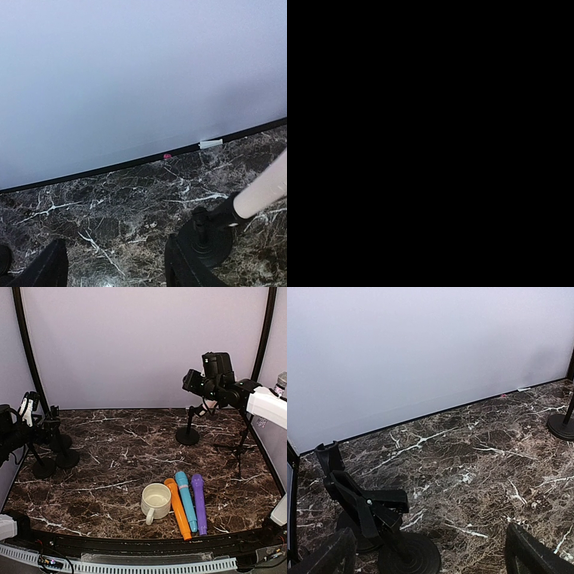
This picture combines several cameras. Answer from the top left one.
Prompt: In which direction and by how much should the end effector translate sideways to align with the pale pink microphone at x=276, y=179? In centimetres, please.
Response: About 14.8 centimeters to the right.

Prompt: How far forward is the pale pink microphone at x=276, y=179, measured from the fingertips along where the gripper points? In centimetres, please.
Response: 5.7 centimeters more.

